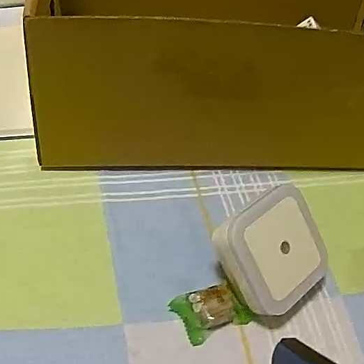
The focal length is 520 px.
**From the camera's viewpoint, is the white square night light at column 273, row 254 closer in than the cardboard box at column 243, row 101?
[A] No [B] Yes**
B

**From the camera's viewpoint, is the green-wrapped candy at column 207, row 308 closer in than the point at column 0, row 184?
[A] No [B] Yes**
B

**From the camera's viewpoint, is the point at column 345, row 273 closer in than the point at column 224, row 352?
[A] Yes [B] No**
B

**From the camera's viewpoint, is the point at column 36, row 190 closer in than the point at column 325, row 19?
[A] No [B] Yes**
B

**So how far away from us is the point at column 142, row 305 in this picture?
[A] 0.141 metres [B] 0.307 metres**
B

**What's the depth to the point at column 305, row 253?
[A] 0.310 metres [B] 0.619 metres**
A

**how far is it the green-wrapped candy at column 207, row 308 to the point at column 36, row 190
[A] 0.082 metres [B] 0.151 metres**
B

